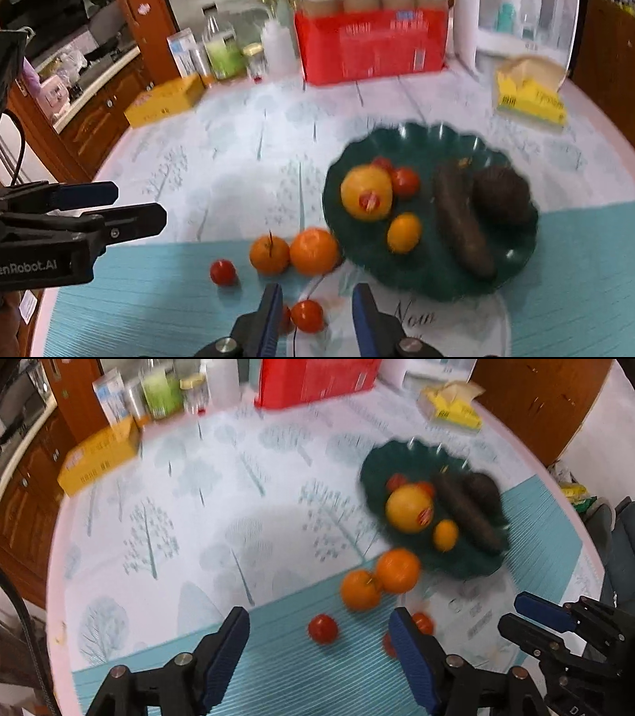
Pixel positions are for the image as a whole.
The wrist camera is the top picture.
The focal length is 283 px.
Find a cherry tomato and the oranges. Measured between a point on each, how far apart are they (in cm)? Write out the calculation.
Cherry tomato: pixel (308, 315), depth ≈ 22.5 cm
Oranges: pixel (315, 251), depth ≈ 24.9 cm
Offset in the image plane ≈ 5.2 cm
Depth offset = 24.9 - 22.5 = 2.4 cm
Straight-line distance = √(offset in the image plane² + depth offset²) = √(5.2² + 2.4²) = 5.7 cm
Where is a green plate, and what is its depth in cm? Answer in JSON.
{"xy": [515, 256], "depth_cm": 21.9}
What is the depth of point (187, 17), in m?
0.521
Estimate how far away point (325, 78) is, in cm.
47.4
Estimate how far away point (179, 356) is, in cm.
23.5
